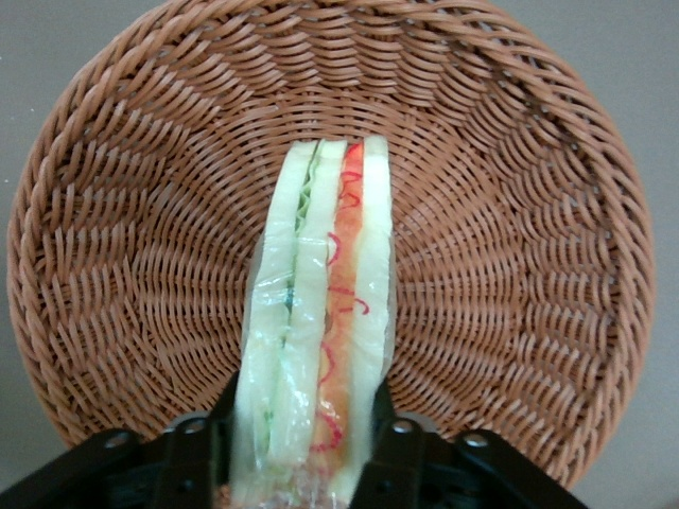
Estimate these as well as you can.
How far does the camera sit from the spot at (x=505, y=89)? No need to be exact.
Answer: ~17 cm
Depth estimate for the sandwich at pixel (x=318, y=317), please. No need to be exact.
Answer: ~14 cm
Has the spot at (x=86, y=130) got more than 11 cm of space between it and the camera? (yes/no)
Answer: Yes
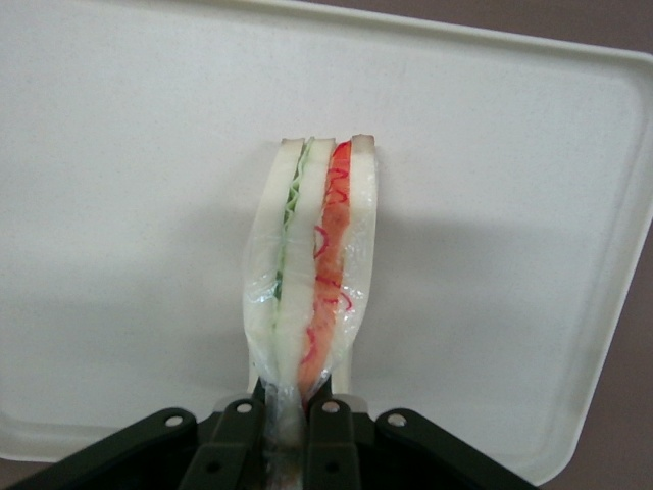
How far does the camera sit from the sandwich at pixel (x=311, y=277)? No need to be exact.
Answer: ~14 cm
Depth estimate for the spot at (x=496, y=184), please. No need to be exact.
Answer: ~22 cm
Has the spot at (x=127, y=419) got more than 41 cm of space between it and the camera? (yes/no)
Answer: No
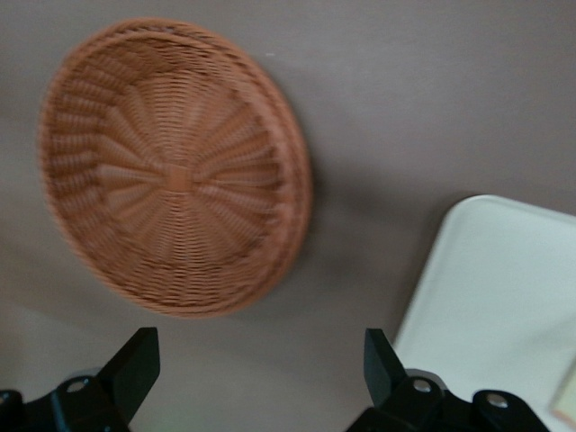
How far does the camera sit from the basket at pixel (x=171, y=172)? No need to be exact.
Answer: ~38 cm
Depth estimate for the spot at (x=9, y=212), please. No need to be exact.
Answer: ~46 cm
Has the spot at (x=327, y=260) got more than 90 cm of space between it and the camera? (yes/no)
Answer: No
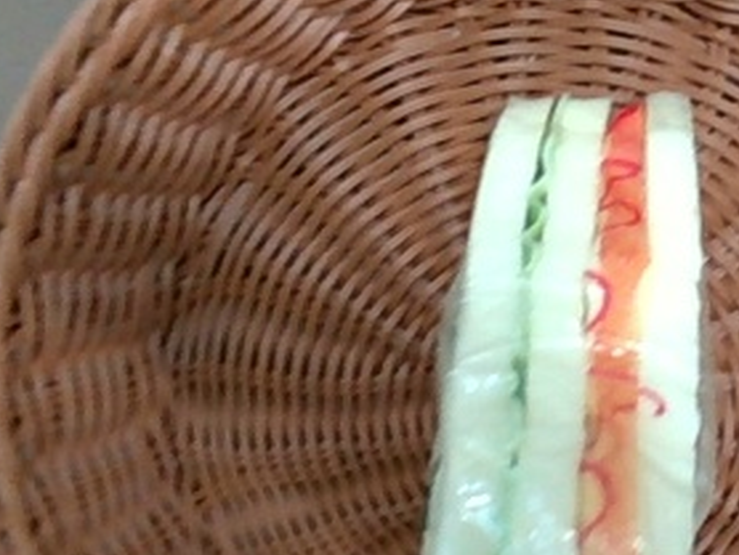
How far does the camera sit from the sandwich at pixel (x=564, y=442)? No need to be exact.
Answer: ~19 cm
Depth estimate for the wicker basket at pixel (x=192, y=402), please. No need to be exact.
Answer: ~30 cm
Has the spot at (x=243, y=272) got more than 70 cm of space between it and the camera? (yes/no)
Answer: No
